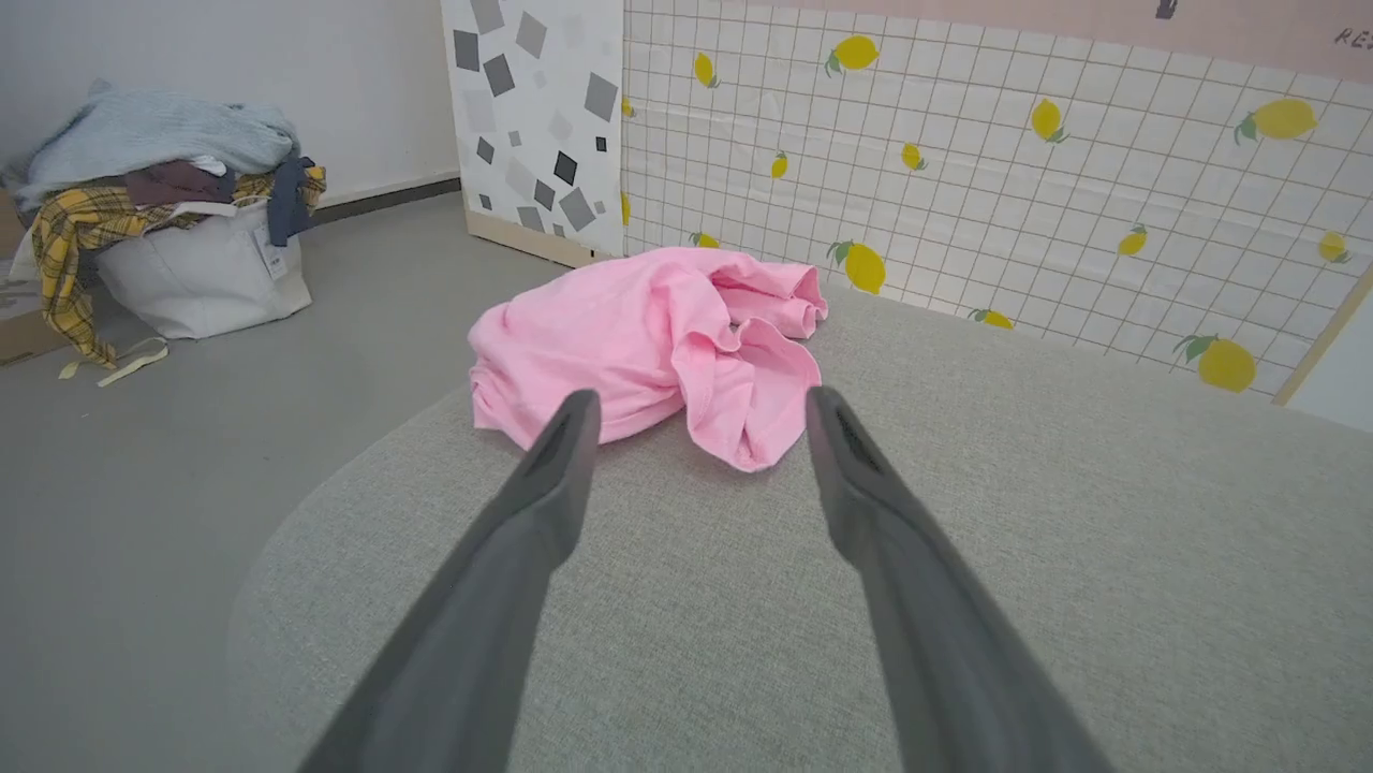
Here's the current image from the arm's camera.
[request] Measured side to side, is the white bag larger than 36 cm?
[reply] no
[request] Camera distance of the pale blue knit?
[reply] ~86.4 cm
